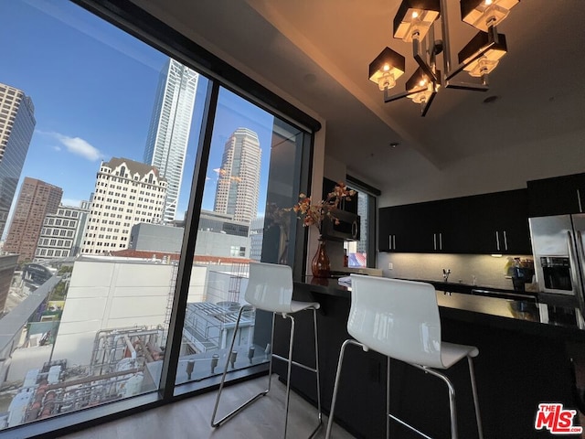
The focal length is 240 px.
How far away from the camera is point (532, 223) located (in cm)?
300

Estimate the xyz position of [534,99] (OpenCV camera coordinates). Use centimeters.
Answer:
(266, -132, 262)

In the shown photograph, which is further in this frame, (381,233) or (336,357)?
(381,233)

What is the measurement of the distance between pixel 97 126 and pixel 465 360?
8.33 feet

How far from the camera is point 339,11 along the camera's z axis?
71.2 inches

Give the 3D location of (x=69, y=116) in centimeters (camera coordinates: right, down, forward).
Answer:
(-140, -65, 150)

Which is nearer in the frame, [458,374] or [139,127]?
[458,374]

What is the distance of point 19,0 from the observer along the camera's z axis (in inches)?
54.1

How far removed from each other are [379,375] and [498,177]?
395 centimetres

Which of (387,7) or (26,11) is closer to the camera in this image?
(26,11)

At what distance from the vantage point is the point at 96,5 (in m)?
1.55

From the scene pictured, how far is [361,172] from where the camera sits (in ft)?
15.1

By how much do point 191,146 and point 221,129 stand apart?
35 centimetres

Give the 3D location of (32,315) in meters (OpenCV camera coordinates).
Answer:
(-1.50, 0.55, 1.37)

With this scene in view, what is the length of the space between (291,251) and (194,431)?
5.52 ft

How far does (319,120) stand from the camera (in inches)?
116

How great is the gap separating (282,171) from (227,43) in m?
1.30

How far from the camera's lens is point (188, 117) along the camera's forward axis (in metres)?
2.04

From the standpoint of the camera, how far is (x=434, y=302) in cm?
86

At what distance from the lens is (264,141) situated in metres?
2.64

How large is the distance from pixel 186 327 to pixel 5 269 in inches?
43.1

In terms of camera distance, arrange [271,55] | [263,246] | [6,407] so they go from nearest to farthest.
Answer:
[6,407] → [271,55] → [263,246]

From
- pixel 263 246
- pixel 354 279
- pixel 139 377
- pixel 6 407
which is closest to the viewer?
pixel 354 279
